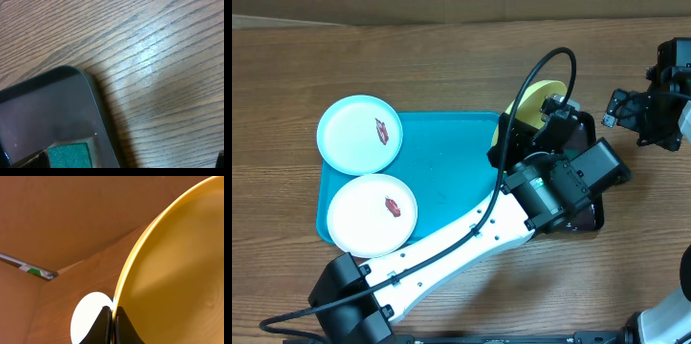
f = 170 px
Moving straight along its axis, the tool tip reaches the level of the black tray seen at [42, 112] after 12.9 cm.
